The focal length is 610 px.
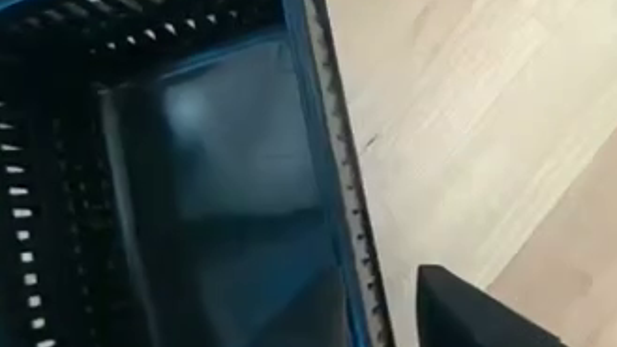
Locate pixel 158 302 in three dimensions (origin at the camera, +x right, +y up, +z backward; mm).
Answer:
(-54, -47, -219)

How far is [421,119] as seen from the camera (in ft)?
0.818

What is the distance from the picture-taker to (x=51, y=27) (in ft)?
0.614

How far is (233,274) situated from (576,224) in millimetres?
143

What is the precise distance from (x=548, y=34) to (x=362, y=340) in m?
0.178

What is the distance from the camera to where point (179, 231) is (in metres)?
0.220

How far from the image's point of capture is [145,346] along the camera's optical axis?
0.707 ft

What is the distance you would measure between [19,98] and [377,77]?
0.132 metres

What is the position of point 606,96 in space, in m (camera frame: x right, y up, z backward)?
(0.127, 0.033, -0.257)

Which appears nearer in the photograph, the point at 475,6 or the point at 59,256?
the point at 59,256

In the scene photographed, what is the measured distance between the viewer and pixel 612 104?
25.7cm

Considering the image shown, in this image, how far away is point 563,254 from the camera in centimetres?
24.8

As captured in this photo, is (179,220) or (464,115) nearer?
(179,220)

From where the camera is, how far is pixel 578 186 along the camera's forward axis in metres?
0.252

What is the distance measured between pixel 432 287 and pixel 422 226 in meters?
0.152

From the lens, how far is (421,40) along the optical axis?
0.831 feet

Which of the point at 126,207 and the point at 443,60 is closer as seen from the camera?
the point at 126,207

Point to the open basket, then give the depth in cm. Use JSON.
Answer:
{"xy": [175, 182], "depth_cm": 22.1}
